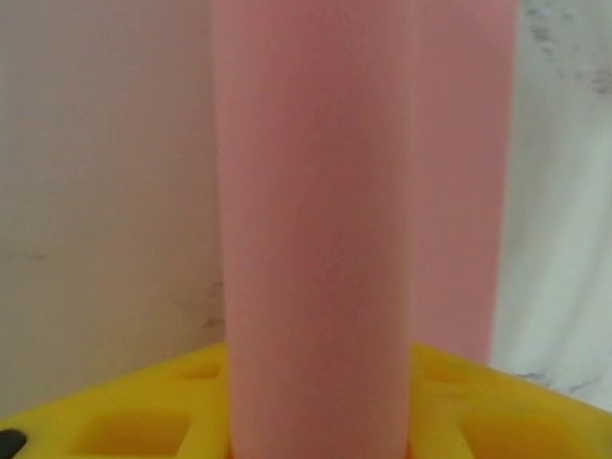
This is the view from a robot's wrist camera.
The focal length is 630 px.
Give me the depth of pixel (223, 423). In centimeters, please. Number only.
7

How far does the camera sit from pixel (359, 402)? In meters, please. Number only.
0.06

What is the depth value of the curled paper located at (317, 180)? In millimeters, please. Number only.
56

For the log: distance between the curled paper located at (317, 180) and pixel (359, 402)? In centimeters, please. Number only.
2

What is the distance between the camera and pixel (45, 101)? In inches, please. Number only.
3

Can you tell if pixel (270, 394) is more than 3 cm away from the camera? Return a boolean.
true

